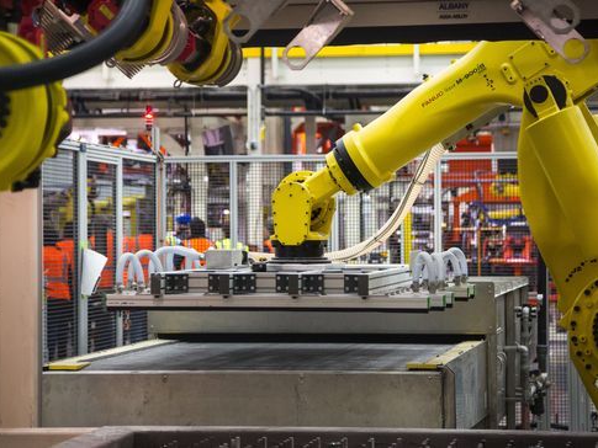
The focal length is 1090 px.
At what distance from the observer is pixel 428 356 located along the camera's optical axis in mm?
4866

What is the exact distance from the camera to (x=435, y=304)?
471cm

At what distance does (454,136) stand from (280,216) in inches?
37.7

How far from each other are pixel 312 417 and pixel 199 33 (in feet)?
5.24

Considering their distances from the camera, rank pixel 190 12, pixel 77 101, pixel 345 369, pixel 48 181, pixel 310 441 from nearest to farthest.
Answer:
pixel 310 441, pixel 190 12, pixel 345 369, pixel 48 181, pixel 77 101

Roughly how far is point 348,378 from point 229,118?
11033 mm

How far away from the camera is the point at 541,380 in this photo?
650 centimetres

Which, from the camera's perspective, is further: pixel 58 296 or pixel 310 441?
pixel 58 296

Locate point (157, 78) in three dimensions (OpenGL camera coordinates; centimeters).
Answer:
(-156, 161, -1204)

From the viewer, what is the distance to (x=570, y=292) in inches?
186

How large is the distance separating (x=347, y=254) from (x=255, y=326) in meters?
1.45

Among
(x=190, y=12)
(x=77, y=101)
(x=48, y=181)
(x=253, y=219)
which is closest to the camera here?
(x=190, y=12)

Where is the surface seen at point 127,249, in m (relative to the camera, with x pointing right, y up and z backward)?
(-1.06, -0.16, -6.78)

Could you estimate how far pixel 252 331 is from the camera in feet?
18.7

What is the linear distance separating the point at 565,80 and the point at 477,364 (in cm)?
139

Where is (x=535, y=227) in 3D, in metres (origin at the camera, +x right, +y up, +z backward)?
(1.05, -0.01, -4.84)

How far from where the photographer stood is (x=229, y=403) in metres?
4.30

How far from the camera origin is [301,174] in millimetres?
5578

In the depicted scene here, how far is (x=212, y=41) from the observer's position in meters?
3.69

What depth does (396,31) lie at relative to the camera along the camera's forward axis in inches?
150

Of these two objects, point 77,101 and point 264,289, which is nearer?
point 264,289

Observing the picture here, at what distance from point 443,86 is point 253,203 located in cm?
308
